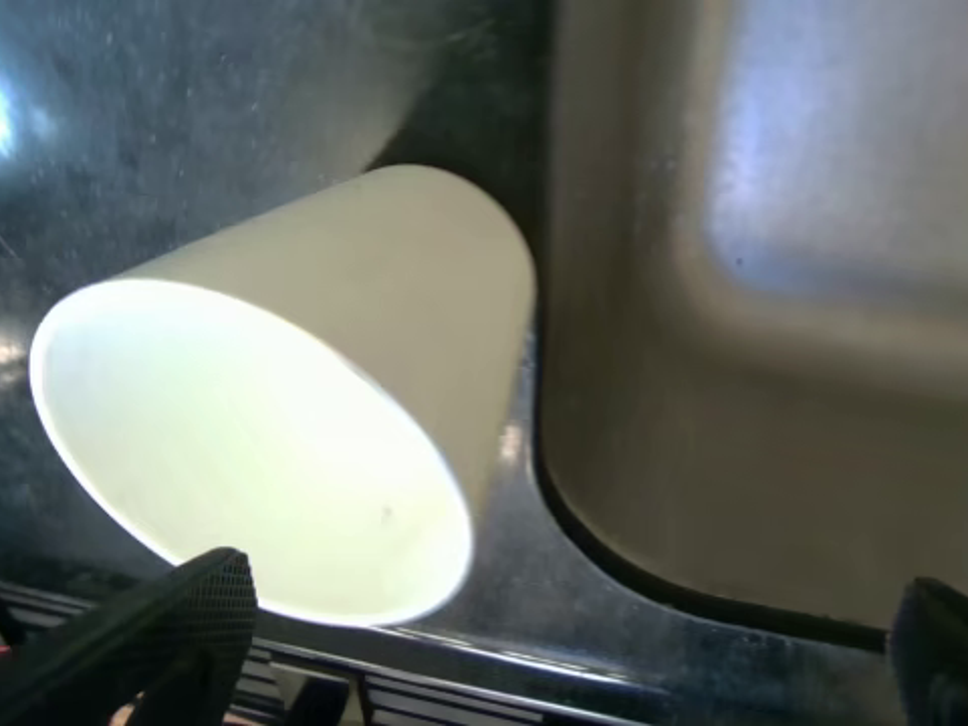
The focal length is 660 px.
### To get the brushed steel sink basin at pixel column 898, row 263 straight ahead of the gripper, up or down in its camera view? Answer in JSON.
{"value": "up"}

### Where does the brushed steel sink basin at pixel column 898, row 263 sit laterally compared with the fingertips, in cm? Answer in JSON. Count right as positive.
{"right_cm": 9.0}

### After a 14 cm push forward along its pointing axis, is the end effector still shy of the brushed steel sink basin at pixel column 898, row 263? Answer in JSON.
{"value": false}

